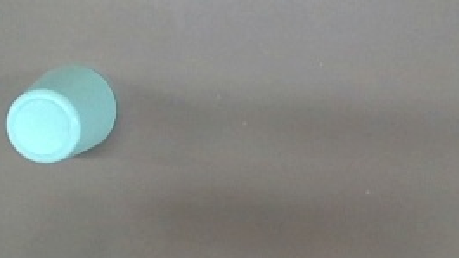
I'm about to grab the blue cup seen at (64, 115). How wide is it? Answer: Somewhere near 6.7 centimetres.
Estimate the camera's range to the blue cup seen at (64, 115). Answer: 49.6 centimetres or so.
